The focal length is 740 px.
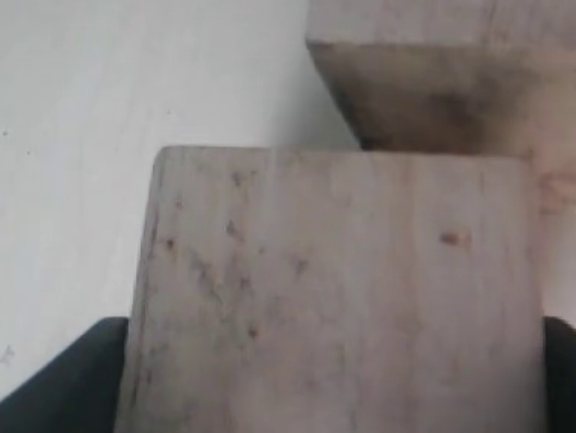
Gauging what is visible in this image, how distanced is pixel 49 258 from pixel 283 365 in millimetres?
125

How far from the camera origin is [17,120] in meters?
0.22

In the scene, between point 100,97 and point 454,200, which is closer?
point 454,200

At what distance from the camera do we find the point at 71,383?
93 mm

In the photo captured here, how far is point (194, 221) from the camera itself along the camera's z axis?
106 millimetres

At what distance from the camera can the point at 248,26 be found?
0.674 feet

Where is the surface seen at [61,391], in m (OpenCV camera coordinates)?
(-0.027, 0.020, 0.091)

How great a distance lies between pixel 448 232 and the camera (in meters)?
0.10

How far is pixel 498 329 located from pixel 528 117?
3.6 centimetres

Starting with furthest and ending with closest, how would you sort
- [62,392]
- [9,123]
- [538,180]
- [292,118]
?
[9,123] > [292,118] > [538,180] > [62,392]

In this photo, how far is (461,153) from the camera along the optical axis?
5.34 inches

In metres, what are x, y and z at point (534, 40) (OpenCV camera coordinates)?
(0.032, -0.023, 0.095)

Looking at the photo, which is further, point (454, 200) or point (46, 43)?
point (46, 43)

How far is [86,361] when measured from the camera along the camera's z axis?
0.10 metres

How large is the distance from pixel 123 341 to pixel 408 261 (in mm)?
41

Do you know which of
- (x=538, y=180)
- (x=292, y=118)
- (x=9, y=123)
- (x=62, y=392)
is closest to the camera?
(x=62, y=392)

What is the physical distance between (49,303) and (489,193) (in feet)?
0.45

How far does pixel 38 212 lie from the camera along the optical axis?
210mm

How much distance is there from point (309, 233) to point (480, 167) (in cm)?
2.6

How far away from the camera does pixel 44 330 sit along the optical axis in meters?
0.20

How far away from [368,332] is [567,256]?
0.272ft

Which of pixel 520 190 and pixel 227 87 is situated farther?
pixel 227 87

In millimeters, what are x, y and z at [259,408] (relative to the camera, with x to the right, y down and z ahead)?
(-3, 23, 94)
